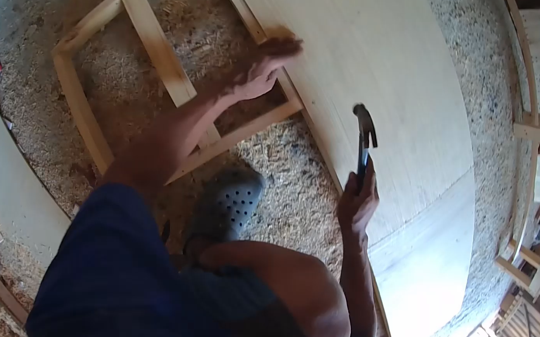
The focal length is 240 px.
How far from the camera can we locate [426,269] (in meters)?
0.68

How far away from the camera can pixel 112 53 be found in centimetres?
45.8

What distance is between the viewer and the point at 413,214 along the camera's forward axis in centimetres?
59.4

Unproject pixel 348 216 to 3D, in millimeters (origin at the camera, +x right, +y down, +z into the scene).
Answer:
(157, 95, 449)

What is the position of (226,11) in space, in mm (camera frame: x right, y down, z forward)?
(-100, -380, 478)

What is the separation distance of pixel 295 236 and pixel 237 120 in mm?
350

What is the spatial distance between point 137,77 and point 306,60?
0.41 meters

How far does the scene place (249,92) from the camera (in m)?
0.41

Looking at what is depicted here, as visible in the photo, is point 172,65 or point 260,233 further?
point 260,233

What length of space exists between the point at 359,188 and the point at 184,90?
1.307 ft

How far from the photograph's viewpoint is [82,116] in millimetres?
425

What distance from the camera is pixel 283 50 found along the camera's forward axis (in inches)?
16.30

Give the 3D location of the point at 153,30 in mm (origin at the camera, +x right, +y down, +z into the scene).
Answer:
(-245, -294, 398)

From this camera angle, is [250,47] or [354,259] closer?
[354,259]

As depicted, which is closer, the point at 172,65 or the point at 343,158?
the point at 172,65

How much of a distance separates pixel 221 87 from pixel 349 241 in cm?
38.6

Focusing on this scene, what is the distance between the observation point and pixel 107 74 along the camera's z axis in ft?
1.55

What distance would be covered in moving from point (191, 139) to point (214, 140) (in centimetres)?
12.9

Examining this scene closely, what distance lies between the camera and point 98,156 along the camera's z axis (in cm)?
44.3

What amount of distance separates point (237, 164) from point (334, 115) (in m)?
0.25

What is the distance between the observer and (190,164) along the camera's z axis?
0.49 metres
